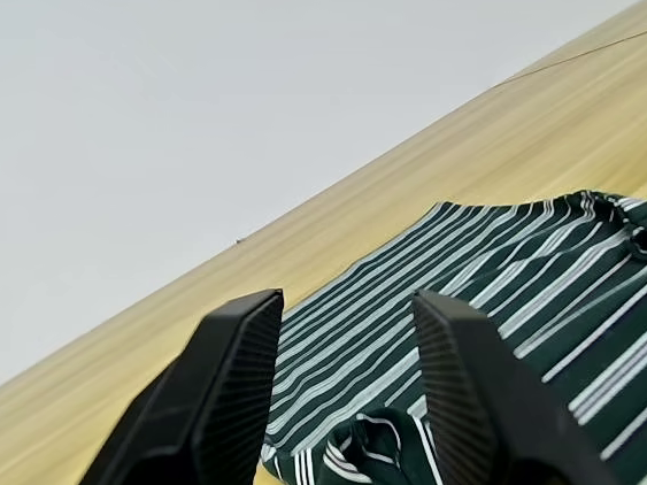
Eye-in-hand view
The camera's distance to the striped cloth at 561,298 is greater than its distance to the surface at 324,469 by 3 cm.
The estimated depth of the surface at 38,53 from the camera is 56 cm.
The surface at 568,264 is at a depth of 22 cm.
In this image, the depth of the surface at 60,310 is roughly 66 cm.
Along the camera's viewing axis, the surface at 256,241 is 68 cm out.
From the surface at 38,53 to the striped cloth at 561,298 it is 75 cm.
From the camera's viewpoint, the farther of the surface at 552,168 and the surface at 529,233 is the surface at 552,168.
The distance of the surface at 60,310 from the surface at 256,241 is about 39 cm.
